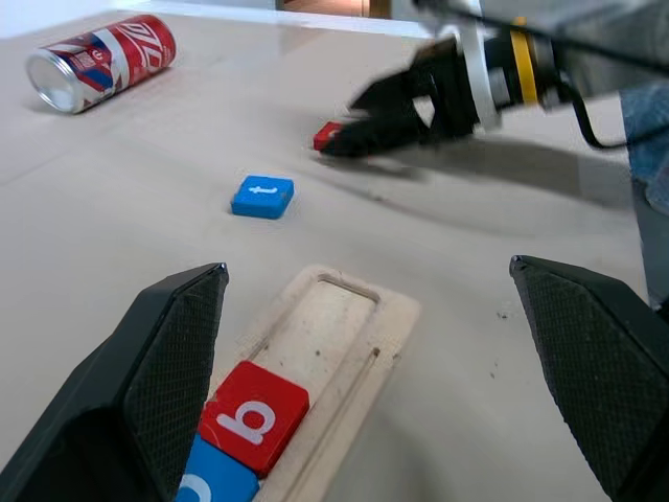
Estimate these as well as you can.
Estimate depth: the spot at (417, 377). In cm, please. Roughly 16.4 centimetres.
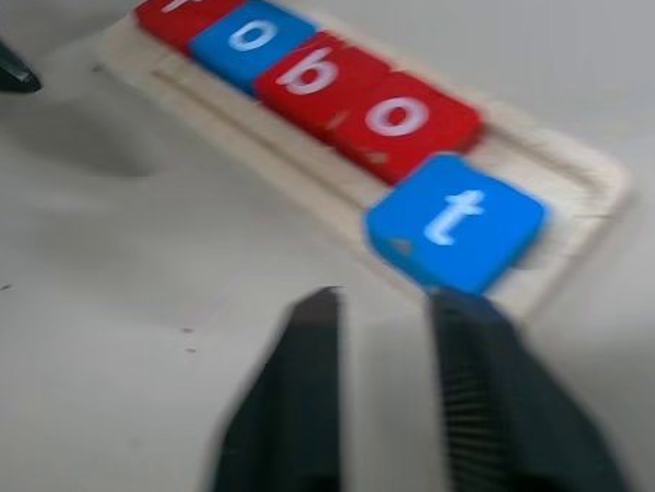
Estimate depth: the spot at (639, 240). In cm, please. Roughly 13.0 centimetres.
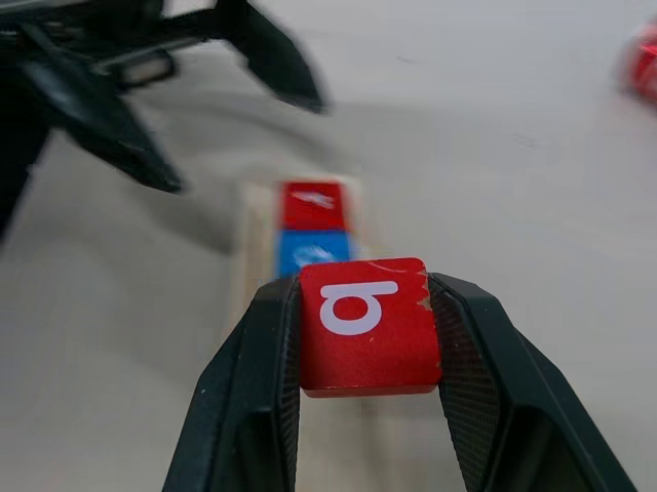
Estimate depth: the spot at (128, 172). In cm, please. Roughly 13.5 centimetres.
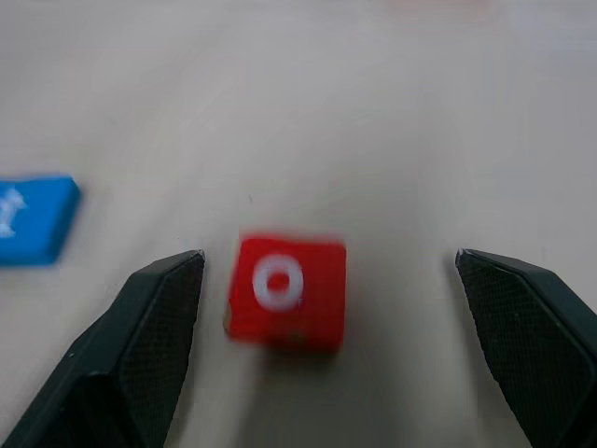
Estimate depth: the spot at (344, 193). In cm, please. Roughly 12.6 centimetres.
